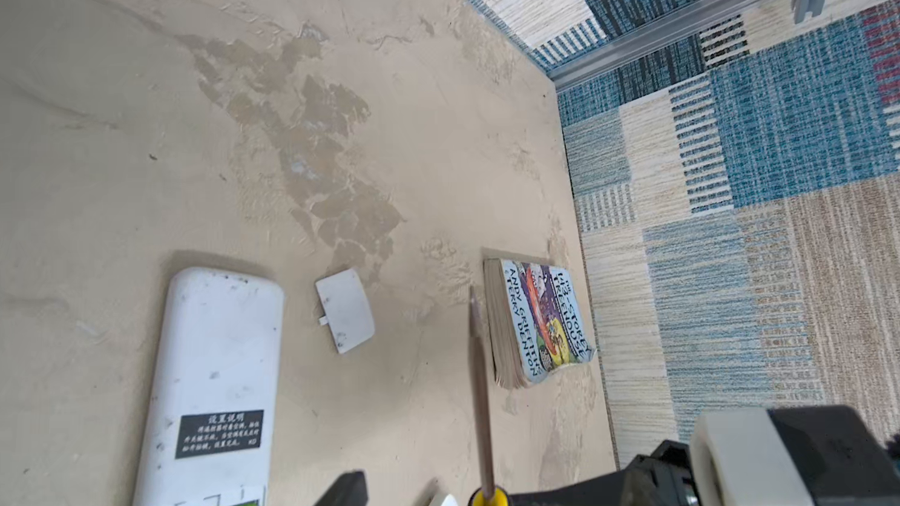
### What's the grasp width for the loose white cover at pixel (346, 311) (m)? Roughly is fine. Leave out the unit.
0.03

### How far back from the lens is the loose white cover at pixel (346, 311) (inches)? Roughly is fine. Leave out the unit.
11

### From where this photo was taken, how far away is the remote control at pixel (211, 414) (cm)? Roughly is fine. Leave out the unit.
19

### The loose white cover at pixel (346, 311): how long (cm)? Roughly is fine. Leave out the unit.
5

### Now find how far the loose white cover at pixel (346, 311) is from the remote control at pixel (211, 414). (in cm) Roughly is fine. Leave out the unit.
10

